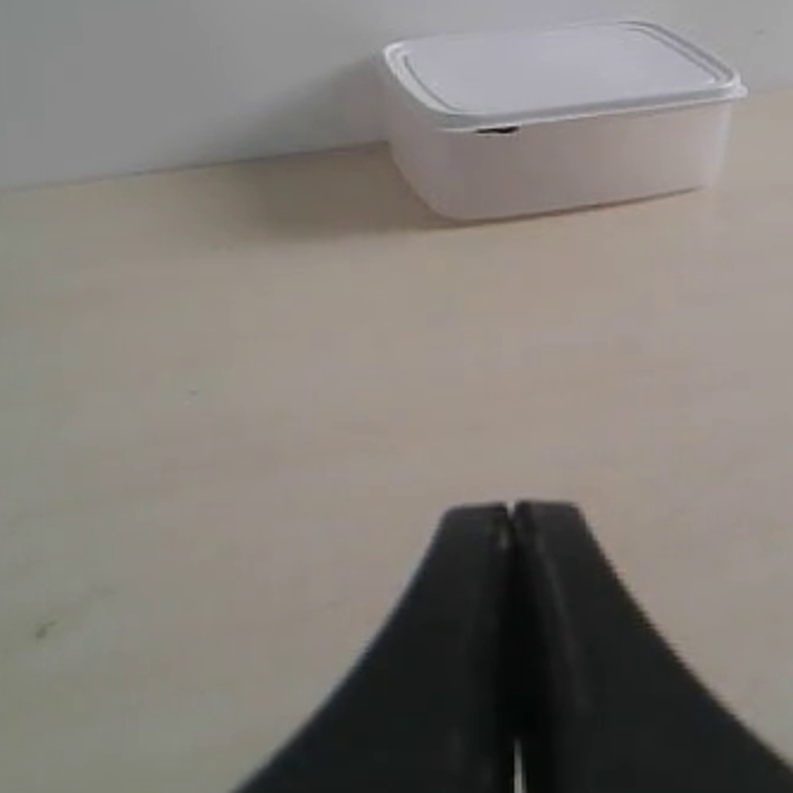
Input: wondering how long the white container is
Use cm. Digits only.
Output: 18.7
